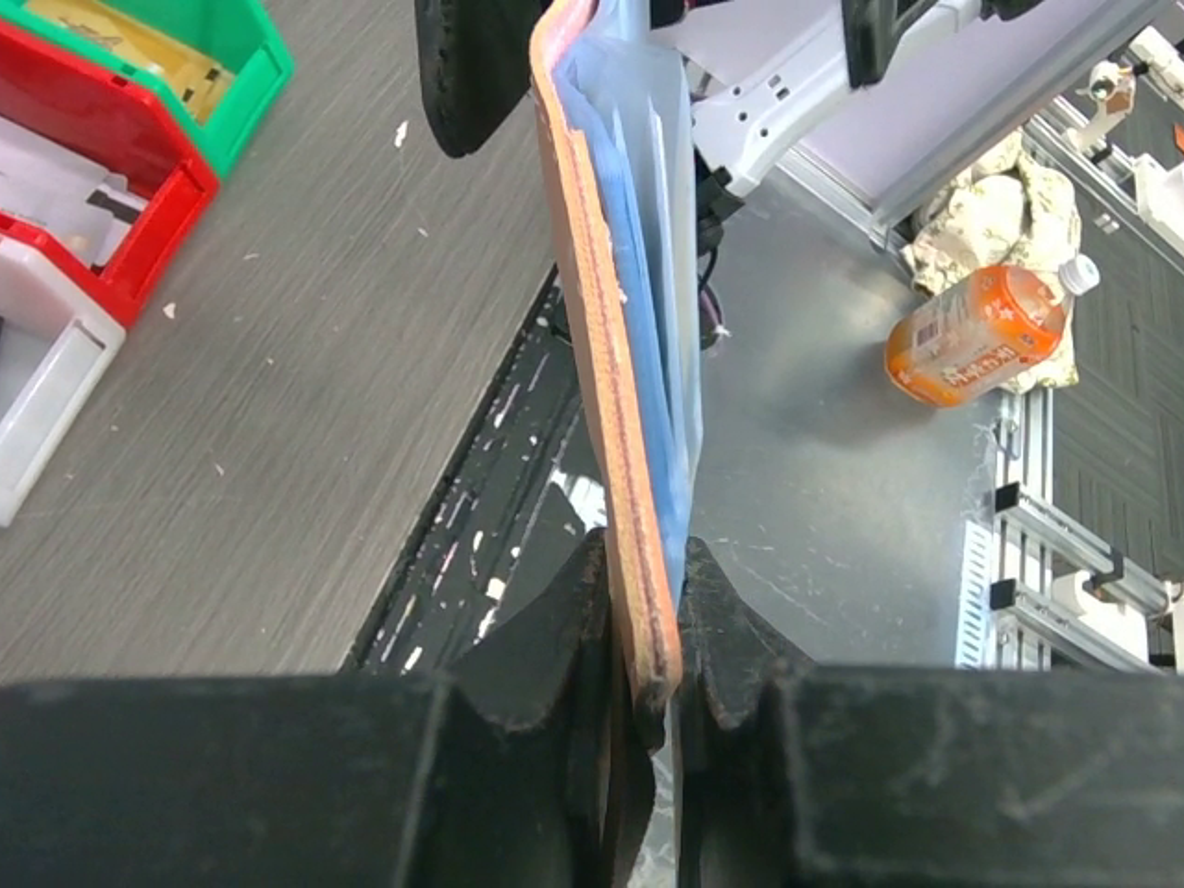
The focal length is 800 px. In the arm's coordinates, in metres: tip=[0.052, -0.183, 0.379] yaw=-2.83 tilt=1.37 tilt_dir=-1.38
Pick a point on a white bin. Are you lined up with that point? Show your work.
White bin: at (36, 398)
Spot straight below the gripper: (318, 742)
Error right in the image ~ -0.166 m
Error up in the image ~ 0.146 m
Image right, in the arm's axes = (cos(yaw), sin(yaw)) = (cos(-2.83), sin(-2.83)) = (-0.952, -0.307)
Image up, in the arm's axes = (-sin(yaw), cos(yaw)) = (0.307, -0.952)
Move = error right * image right + error up * image up = -0.166 * (-0.952, -0.307) + 0.146 * (0.307, -0.952) = (0.203, -0.088) m
Goal = tip + move = (0.052, -0.183) + (0.203, -0.088) = (0.255, -0.271) m
Distance to move = sqrt(0.203**2 + (-0.088)**2) = 0.221 m
Lined up (within 0.02 m)? 0.221 >= 0.02, so no
